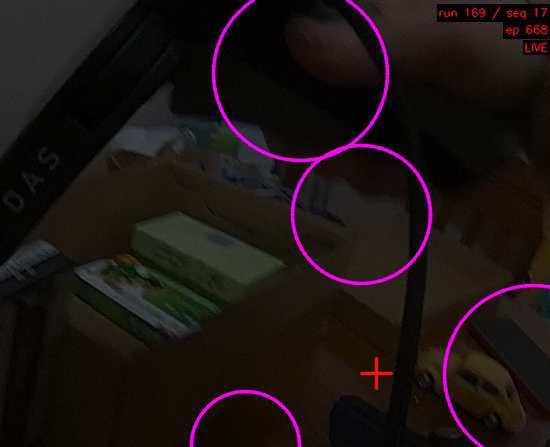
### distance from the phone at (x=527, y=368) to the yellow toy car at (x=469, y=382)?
~150 millimetres.

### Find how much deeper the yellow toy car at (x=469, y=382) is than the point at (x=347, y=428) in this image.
~334 millimetres.

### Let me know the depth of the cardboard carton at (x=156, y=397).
~293 millimetres.

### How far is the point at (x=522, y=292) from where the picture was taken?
~1207 millimetres.

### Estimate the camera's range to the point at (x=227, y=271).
~452 millimetres.

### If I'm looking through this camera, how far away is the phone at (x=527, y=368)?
~565 millimetres.

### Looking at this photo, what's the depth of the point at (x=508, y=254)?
~1214 millimetres.

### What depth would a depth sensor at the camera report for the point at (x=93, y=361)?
~263 millimetres.

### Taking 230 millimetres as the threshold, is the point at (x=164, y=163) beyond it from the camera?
Yes.

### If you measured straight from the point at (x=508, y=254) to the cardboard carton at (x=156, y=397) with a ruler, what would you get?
~1103 millimetres.

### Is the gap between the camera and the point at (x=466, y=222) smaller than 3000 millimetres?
Yes.

